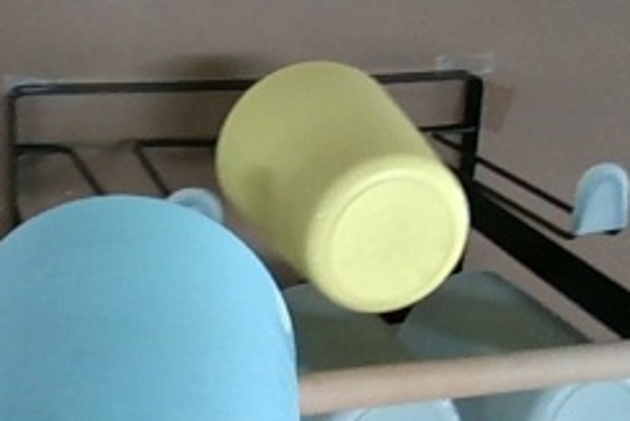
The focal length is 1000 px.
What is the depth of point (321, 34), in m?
0.475
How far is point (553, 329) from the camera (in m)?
0.399
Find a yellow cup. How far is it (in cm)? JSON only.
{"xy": [326, 166], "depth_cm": 33.0}
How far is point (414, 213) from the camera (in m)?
0.326
